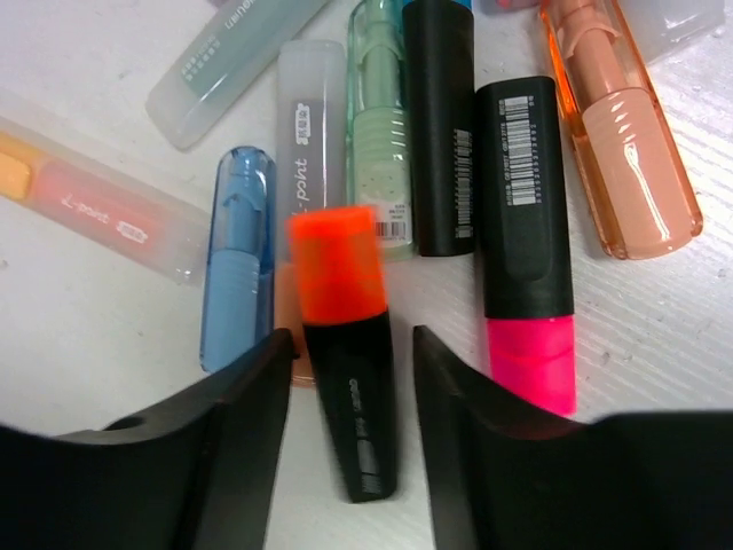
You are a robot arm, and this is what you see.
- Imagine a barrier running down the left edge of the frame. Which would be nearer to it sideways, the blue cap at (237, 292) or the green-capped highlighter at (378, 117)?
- The blue cap.
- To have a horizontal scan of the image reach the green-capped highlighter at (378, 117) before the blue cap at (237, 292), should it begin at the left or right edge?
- Right.
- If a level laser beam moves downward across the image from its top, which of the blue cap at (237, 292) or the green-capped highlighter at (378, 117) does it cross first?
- The green-capped highlighter.
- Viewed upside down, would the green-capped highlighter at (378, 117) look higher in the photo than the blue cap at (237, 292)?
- No.
